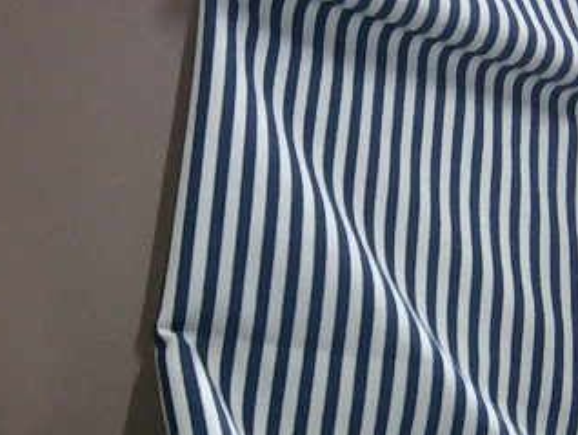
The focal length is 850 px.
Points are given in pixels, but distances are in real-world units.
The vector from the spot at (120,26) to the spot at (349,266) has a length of 0.08 meters.
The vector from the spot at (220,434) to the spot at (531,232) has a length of 0.11 meters.
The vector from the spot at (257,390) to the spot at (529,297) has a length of 0.08 meters.
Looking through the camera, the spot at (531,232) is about 0.24 meters away.
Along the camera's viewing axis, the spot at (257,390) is 0.20 meters out.
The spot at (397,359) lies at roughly 0.21 meters from the camera.
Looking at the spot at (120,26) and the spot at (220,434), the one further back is the spot at (120,26).
